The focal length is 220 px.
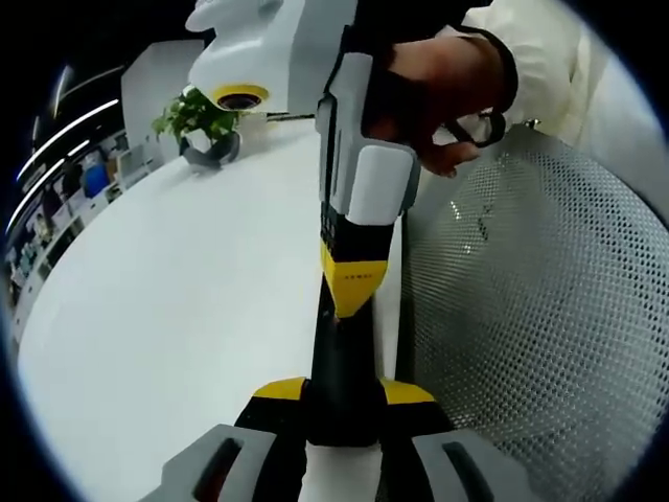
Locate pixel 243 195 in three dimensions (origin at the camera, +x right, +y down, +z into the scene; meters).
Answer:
(-0.170, -0.122, 0.324)

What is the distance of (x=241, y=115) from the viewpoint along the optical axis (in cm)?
44.8

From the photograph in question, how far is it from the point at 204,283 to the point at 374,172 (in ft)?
0.64

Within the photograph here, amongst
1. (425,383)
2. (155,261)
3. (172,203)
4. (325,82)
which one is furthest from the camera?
(172,203)

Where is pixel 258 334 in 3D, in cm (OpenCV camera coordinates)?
(-6.4, 4.8, 14.9)

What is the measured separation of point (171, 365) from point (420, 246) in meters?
0.25

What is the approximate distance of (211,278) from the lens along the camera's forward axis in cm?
18.9

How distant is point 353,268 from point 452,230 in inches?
5.15

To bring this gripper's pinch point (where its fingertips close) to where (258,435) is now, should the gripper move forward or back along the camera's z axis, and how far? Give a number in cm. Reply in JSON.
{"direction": "back", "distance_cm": 7.1}

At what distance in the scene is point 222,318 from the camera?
0.516ft

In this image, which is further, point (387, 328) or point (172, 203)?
point (172, 203)

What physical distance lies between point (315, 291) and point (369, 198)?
0.390ft

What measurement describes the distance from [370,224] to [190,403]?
0.530 ft

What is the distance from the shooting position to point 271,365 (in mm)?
132

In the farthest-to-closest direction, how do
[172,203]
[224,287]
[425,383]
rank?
1. [172,203]
2. [224,287]
3. [425,383]

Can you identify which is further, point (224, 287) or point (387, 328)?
point (224, 287)

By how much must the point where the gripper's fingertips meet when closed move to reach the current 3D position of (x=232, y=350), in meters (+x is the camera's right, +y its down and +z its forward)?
(-0.079, 0.009, 0.013)

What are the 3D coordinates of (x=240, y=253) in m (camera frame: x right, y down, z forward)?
(-0.110, -0.016, 0.215)

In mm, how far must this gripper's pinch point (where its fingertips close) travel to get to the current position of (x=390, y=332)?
42

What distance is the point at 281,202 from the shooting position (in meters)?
0.29

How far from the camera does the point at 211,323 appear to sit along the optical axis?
15.3 cm

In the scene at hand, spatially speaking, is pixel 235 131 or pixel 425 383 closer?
pixel 425 383

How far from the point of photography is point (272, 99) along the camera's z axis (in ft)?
0.26

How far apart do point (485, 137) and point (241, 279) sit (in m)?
0.22

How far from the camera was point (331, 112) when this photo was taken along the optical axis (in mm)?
87

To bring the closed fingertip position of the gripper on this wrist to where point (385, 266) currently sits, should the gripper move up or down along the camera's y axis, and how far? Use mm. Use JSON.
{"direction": "up", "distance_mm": 52}

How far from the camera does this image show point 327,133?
9.5 cm
